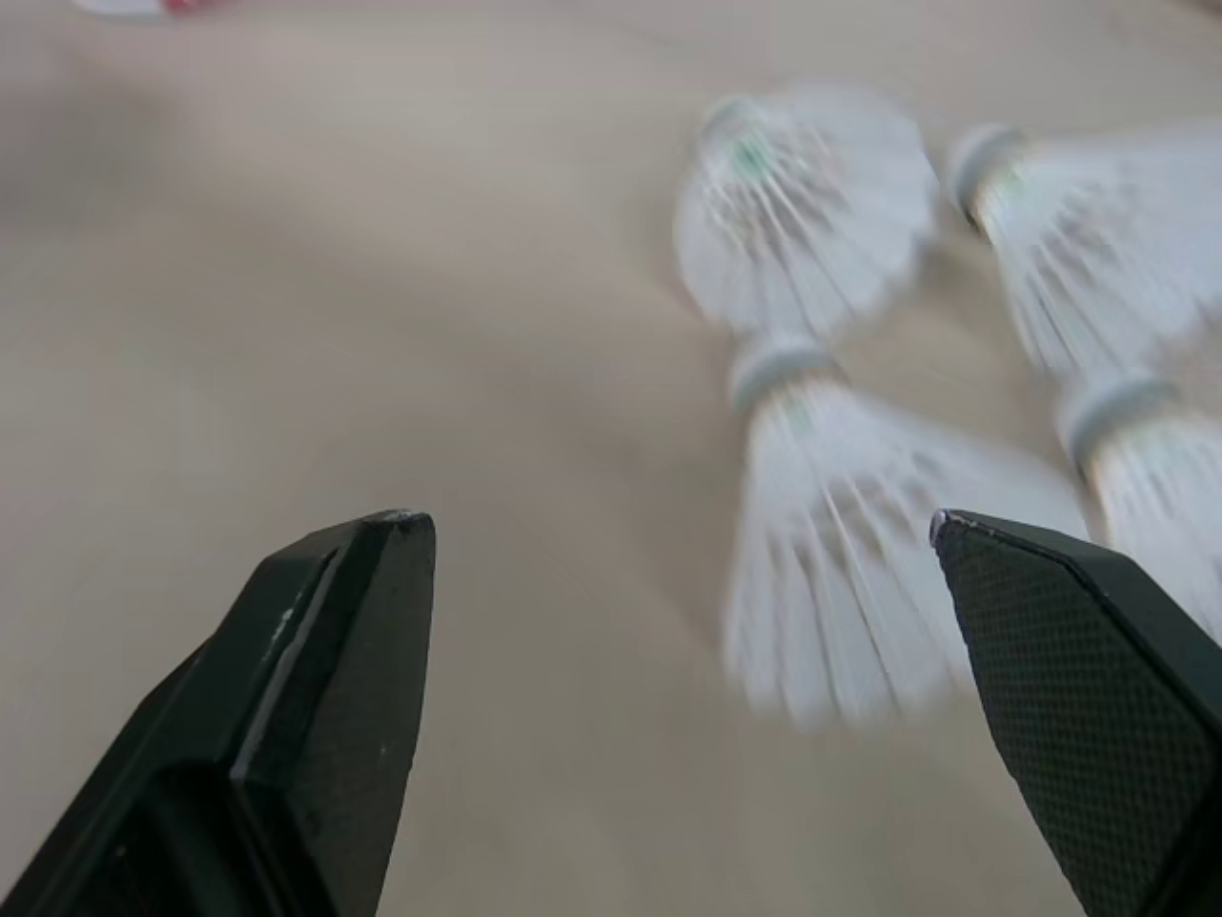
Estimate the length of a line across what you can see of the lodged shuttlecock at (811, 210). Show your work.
Actual span ≈ 7.2 cm
Opposite edges: (680, 196), (932, 223)
Span in the image = √((932 − 680)² + (223 − 196)²) = 253 px
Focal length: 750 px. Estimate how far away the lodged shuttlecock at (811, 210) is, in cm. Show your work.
Distance = focal length × actual span / span in the image = 750 × 7.2 / 253 = 21.3 cm
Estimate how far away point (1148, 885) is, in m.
0.06
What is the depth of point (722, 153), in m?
0.22
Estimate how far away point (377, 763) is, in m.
0.07
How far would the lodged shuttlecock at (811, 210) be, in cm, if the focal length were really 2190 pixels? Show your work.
Distance = focal length × actual span / span in the image = 2190 × 7.2 / 253 = 62.3 cm
